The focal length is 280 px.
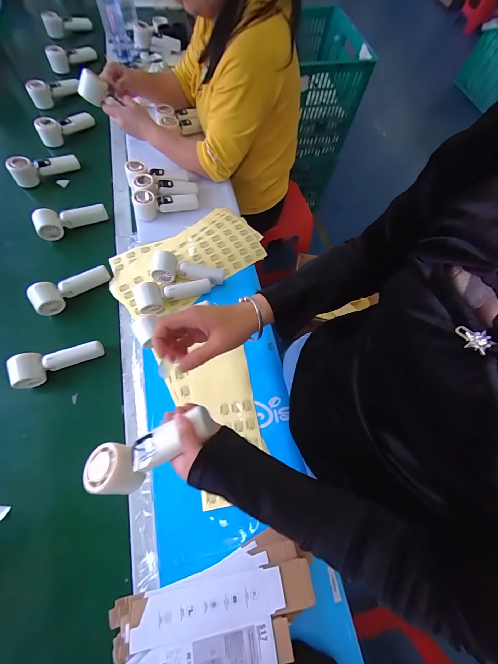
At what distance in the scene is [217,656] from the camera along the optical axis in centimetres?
39.0

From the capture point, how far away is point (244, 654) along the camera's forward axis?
39.2 cm

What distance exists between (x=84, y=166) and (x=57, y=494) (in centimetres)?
86.3

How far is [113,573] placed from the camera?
464 millimetres

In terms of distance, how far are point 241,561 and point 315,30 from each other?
86.13 inches

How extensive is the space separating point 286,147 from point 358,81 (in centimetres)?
79.5

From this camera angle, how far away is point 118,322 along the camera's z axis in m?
0.638

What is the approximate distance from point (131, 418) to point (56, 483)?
162 millimetres

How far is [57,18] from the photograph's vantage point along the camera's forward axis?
103.4 centimetres

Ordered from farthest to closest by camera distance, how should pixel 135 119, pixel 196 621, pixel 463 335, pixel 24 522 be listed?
pixel 135 119 > pixel 24 522 > pixel 196 621 > pixel 463 335

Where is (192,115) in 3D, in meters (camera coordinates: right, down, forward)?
(-0.186, -0.709, 0.906)

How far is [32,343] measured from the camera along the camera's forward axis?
1.949 ft

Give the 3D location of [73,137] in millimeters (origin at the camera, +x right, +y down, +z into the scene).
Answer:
(-528, -587, 833)

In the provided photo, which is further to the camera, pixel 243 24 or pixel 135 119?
pixel 135 119

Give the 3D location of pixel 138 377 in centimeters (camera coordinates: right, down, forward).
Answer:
(-23.4, 9.6, 58.4)

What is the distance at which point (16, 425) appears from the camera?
0.533m

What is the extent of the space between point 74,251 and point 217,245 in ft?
1.305

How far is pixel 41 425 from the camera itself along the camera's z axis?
0.536m

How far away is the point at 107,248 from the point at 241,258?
40.2 centimetres

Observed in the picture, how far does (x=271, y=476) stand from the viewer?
303 mm

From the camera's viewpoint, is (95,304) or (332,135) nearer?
(95,304)

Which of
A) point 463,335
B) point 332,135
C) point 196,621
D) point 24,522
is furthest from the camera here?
point 332,135

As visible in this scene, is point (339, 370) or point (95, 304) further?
point (95, 304)
